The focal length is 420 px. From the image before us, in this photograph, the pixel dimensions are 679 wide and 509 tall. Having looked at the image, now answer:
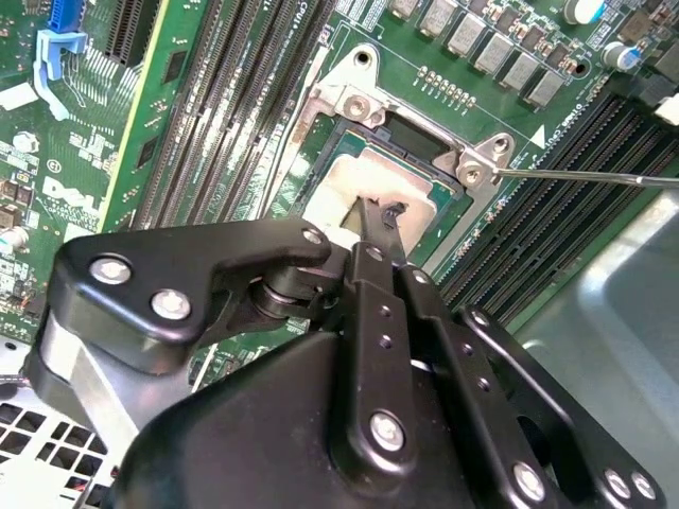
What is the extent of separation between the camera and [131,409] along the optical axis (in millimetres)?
62

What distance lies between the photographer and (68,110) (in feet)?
0.475

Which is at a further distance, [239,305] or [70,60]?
[70,60]

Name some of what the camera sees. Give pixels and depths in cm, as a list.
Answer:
- thin locking lever (595, 176): 11.3 cm

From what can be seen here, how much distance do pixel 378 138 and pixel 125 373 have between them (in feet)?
0.354

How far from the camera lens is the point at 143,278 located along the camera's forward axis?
0.071 meters

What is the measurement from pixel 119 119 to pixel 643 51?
0.173 meters

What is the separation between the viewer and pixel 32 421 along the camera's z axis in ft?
0.775

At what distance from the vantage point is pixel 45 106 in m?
0.145

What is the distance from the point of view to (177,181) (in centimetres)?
15.3

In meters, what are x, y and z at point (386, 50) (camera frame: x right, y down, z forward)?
(0.015, -0.064, 0.132)

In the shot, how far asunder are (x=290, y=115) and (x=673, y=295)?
0.144 metres

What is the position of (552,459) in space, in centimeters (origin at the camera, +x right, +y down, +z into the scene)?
(4.6, 4.4, 8.9)

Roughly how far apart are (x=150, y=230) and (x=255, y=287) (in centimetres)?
3.3

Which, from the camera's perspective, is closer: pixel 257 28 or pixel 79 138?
pixel 257 28

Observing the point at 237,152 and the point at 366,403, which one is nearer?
the point at 366,403

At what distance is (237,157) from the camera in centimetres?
14.9

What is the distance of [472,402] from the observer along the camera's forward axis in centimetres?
7.6
